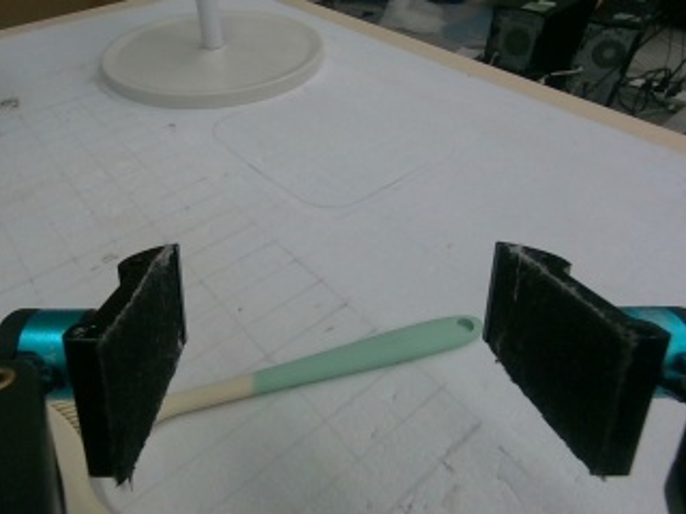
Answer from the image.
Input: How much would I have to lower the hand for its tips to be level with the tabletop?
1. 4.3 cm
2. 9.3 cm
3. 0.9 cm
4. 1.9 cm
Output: 2
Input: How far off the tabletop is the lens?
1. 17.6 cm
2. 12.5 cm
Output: 1
